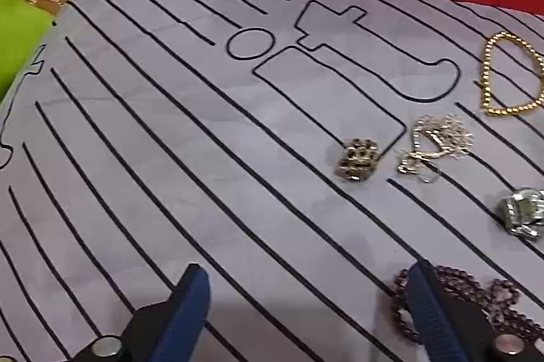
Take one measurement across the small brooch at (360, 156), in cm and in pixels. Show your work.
True size ≈ 1.8 cm
Endpoints: (351, 180), (367, 139)
Size in the image = sqrt((367 - 351)^2 + (180 - 139)^2) = 44 px
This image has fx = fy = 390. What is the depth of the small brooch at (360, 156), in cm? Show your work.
Depth = focal length * true size / size in the image = 390 * 1.8 / 44 = 16.0 cm
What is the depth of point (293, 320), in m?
0.14
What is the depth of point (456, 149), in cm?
16.9
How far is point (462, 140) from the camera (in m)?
0.17
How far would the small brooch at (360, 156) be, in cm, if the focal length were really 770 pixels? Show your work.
Depth = focal length * true size / size in the image = 770 * 1.8 / 44 = 31.5 cm
